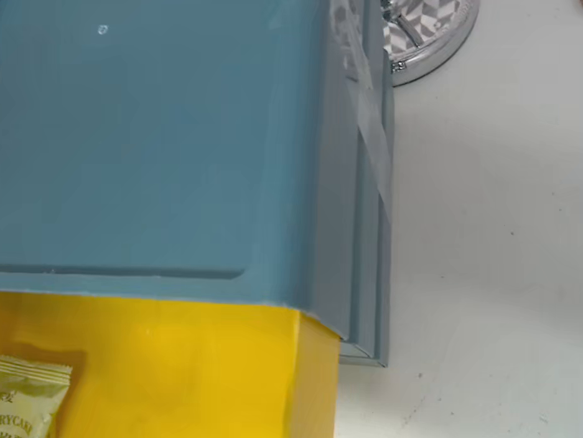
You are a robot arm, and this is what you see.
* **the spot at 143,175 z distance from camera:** 13 cm
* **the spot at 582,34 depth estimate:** 36 cm
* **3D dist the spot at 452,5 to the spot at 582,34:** 10 cm
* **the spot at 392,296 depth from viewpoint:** 32 cm
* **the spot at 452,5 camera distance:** 39 cm
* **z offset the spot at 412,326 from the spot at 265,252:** 20 cm
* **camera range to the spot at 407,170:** 36 cm
